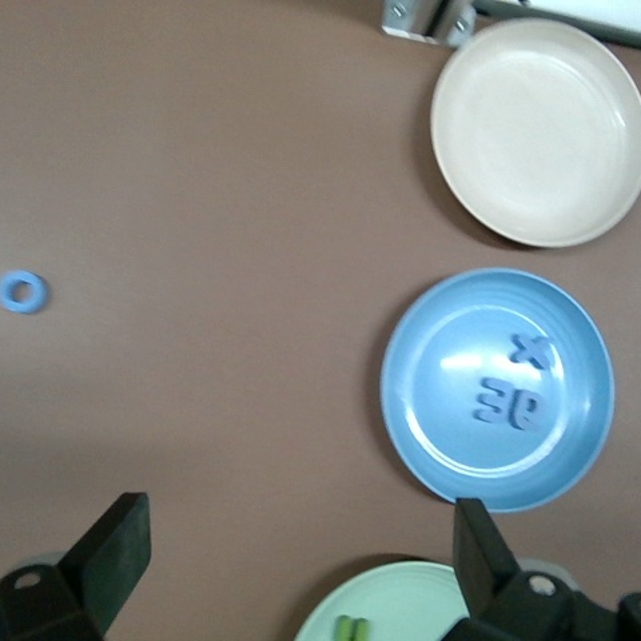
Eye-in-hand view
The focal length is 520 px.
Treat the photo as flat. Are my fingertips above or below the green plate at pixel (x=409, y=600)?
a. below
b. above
b
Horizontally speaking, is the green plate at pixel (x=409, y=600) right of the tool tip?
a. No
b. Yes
b
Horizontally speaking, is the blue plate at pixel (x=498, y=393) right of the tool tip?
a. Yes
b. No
a
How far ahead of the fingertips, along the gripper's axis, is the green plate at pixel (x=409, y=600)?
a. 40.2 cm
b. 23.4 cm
b
